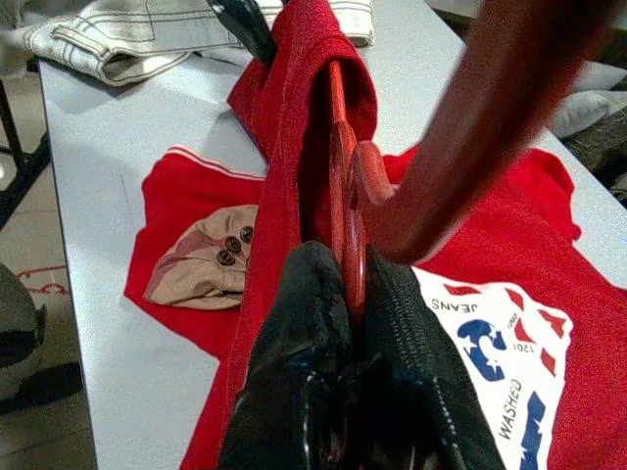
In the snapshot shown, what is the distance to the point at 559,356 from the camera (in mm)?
271

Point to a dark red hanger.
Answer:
[345, 185]

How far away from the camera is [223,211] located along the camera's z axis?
0.882 ft

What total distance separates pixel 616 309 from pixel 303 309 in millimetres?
399

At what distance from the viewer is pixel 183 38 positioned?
1.340ft

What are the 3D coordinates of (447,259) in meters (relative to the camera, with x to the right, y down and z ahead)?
(0.108, 0.023, 0.310)

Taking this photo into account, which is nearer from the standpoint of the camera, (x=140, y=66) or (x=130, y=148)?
(x=130, y=148)

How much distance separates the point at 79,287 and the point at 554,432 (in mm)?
298

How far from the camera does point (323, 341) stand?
0.189 feet

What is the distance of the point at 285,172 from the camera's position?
0.139 meters

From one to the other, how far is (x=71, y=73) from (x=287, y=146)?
1.045 feet

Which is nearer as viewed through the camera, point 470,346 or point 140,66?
point 470,346

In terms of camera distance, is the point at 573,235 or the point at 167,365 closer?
the point at 167,365

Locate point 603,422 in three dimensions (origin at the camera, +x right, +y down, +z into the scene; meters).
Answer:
(0.185, 0.120, 0.247)

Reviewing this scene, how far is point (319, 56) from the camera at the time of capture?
122mm

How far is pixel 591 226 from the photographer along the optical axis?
49.8 cm

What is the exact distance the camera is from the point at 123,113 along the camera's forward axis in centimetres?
34.0

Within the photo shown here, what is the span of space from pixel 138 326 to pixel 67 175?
0.435ft
